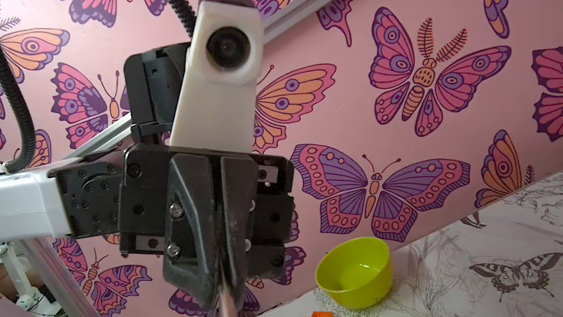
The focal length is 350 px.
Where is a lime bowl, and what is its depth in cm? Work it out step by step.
Location: (356, 272)
Endpoints: (344, 242), (368, 308)
Apparent span = sqrt((368 - 344)^2 + (308 - 242)^2) = 70 px
True span ≈ 10.5 cm
Distance from the camera = focal length * true span / apparent span = 350 * 10.5 / 70 = 52.5 cm
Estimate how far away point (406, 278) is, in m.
0.486
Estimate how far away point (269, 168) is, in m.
0.211
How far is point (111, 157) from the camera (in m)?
0.275
